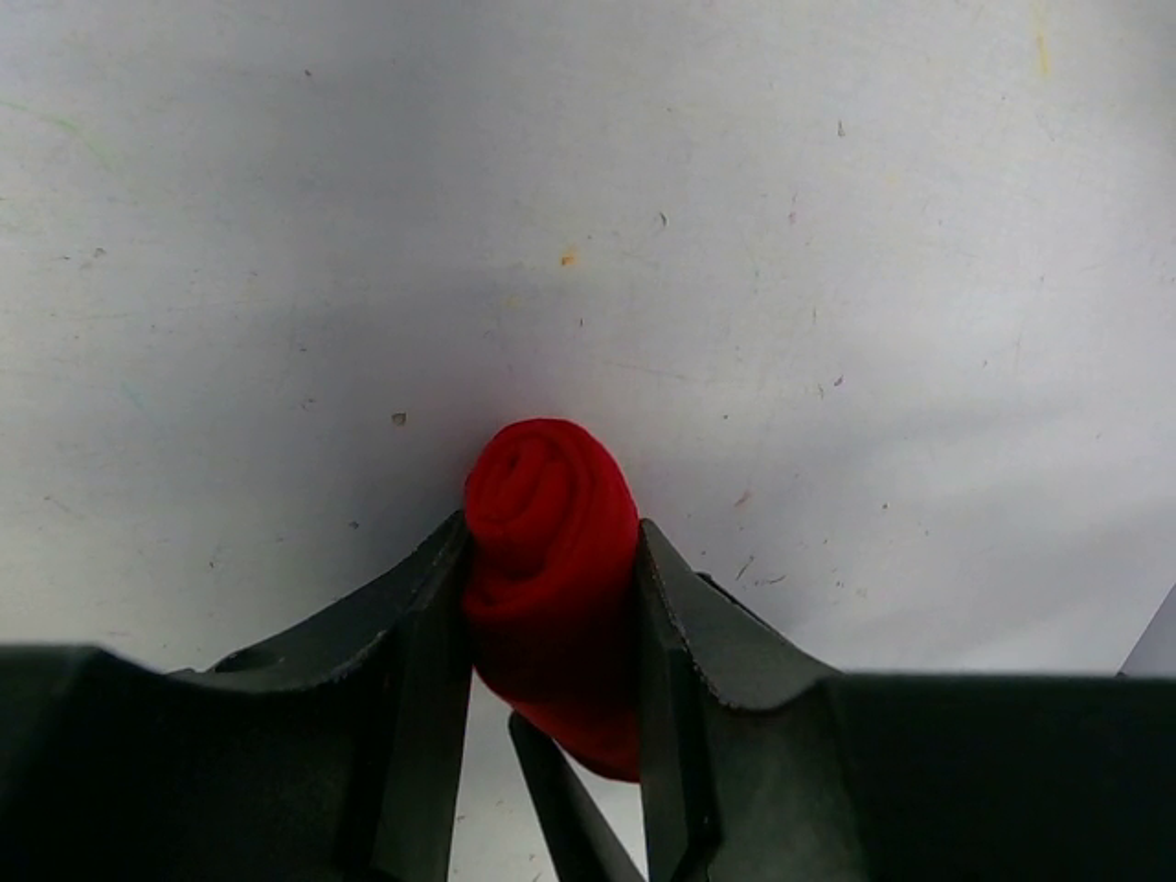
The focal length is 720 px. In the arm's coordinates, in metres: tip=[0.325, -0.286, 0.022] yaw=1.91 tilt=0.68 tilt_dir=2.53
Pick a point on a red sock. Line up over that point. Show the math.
Red sock: pixel (548, 610)
Where the gripper would land: (527, 502)
Gap right in the picture ≈ -0.017 m (measured in the arm's xy plane; from this camera angle, the point appears right of the landing spot)
Gap up in the picture ≈ 0.006 m (measured in the arm's xy plane; from this camera angle, the point appears below the landing spot)
Picture right, in the arm's axes = (cos(yaw), sin(yaw)) = (cos(1.91), sin(1.91)) = (-0.333, 0.943)
Picture up, in the arm's axes = (-sin(yaw), cos(yaw)) = (-0.943, -0.333)
Move = gap right · picture right + gap up · picture up = -0.017 · (-0.333, 0.943) + 0.006 · (-0.943, -0.333) = (0.000, -0.018) m
New position = tip + move = (0.325, -0.286) + (0.000, -0.018) = (0.325, -0.304) m
Distance to move = √(0.000² + (-0.018)²) = 0.018 m
Lined up before moving (within 0.02 m)? 0.018 < 0.02, so yes
